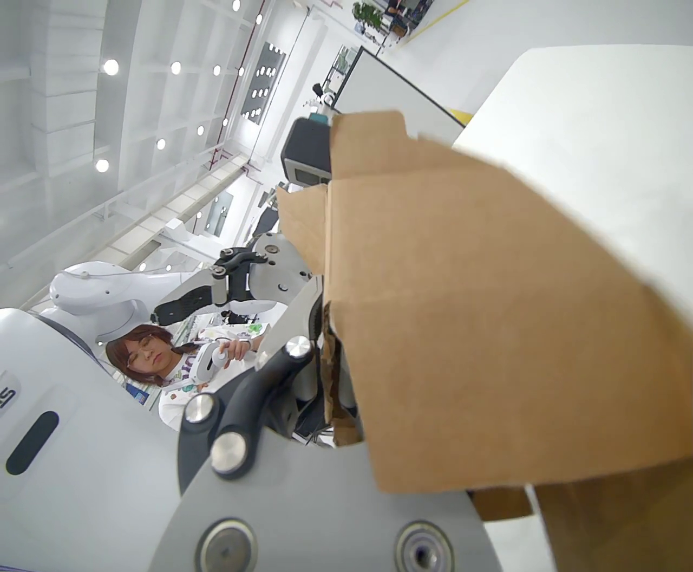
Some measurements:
Input: Find the distance between the spot at pixel (122, 392) and the camera. Roughly is fine. Reply in plain English.
Output: The scene depth at the spot at pixel (122, 392) is 0.36 meters.
Input: distance camera the spot at pixel (60, 245)
Roughly is fine. Reply in plain English.
Output: In camera coordinates, the spot at pixel (60, 245) has a depth of 3.62 meters.
Input: Please compare the spot at pixel (244, 135) and the spot at pixel (156, 296) and say which is nearer to the camera. Reply in plain English.
Output: In this photo, of the spot at pixel (244, 135) and the spot at pixel (156, 296), the one closer to the camera is the spot at pixel (156, 296).
Input: Give me the depth of the spot at pixel (79, 304). Roughly is fine. Reply in plain English.
Output: The depth of the spot at pixel (79, 304) is 0.38 meters.
